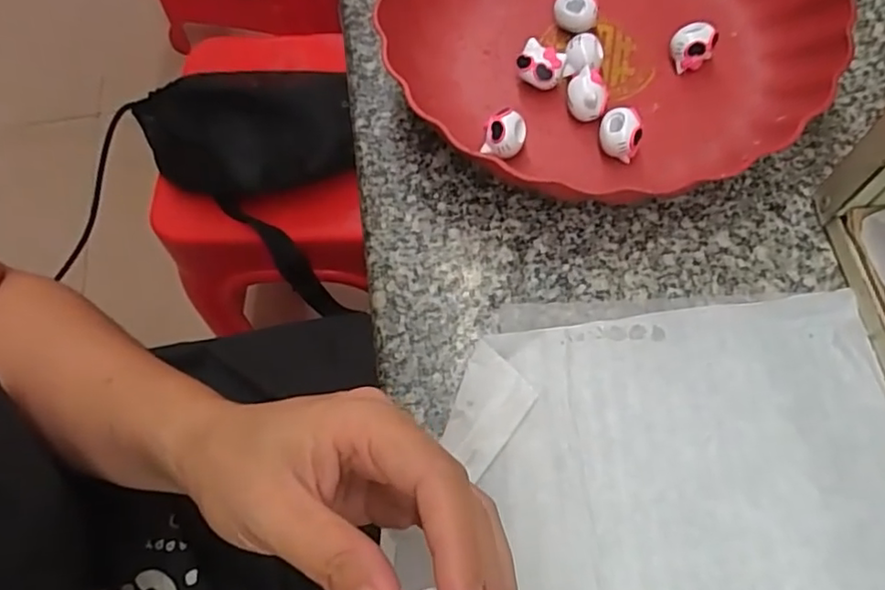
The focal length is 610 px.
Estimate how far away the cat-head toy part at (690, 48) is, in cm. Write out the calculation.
Edge pixels: (692, 22), (692, 72)
Actual size ≈ 2.8 cm
Size in the image = 72 - 22 = 50 px
Distance from the camera = focal length × actual size / size in the image = 610 × 2.8 / 50 = 34.2 cm
